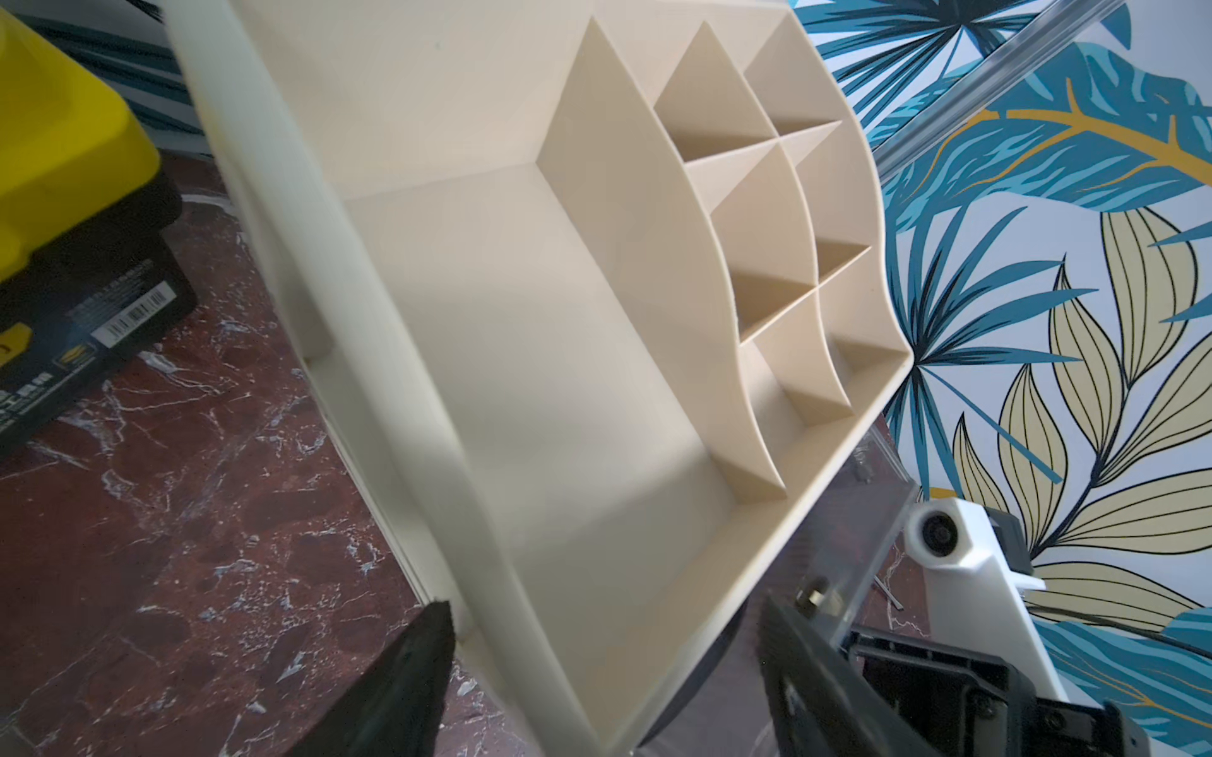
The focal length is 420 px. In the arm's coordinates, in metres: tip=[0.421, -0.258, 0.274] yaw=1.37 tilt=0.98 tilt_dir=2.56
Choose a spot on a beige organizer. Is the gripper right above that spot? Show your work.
Beige organizer: at (557, 200)
Where the gripper would land: (431, 588)
Gap right in the picture ~ -0.005 m (as if seen from straight overhead; perspective puts the point's pixel right of the landing spot)
Gap up in the picture ~ 0.136 m
Picture right, in the arm's axes = (cos(yaw), sin(yaw)) = (cos(1.37), sin(1.37)) = (0.199, 0.980)
Picture up, in the arm's axes = (-sin(yaw), cos(yaw)) = (-0.980, 0.199)
Move = gap right * picture right + gap up * picture up = -0.005 * (0.199, 0.980) + 0.136 * (-0.980, 0.199) = (-0.134, 0.022) m
New position = tip + move = (0.421, -0.258) + (-0.134, 0.022) = (0.287, -0.236) m
Distance to move = sqrt((-0.134)**2 + 0.022**2) = 0.136 m
Lined up (within 0.02 m)? 0.136 >= 0.02, so no
